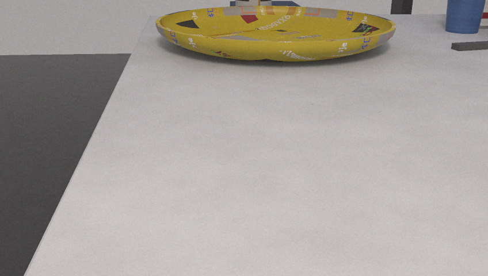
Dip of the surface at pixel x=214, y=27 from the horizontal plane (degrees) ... 21
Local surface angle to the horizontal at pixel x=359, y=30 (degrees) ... 26
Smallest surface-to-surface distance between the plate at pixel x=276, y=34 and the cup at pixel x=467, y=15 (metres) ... 0.127
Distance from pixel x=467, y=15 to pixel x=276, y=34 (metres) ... 0.255
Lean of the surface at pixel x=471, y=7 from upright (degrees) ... 2
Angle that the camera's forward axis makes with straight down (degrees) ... 69
